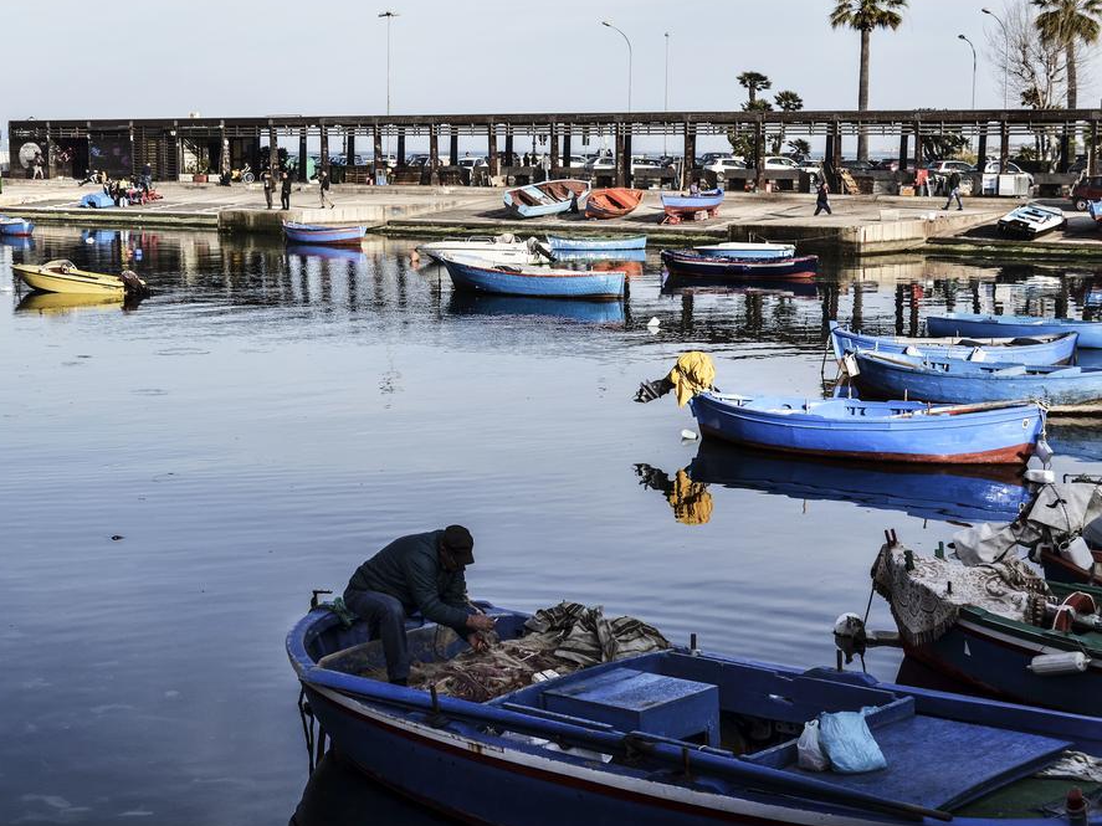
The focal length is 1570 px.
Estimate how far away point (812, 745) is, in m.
10.992
